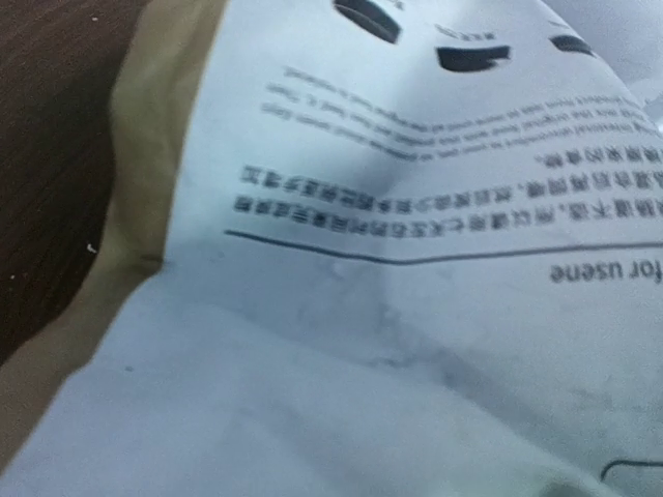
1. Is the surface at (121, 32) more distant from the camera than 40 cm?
no
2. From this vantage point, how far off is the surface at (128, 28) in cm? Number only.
19.7
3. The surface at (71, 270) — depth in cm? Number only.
14.5
